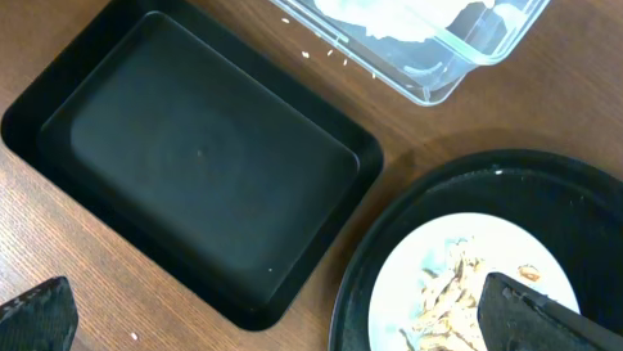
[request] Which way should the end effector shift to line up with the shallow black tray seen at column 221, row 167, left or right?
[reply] left
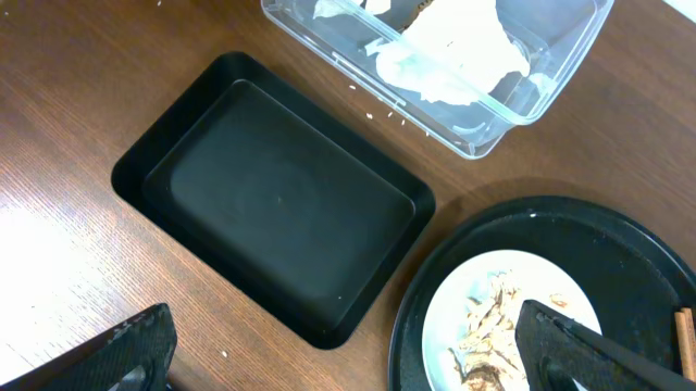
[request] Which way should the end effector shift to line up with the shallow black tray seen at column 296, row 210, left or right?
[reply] left
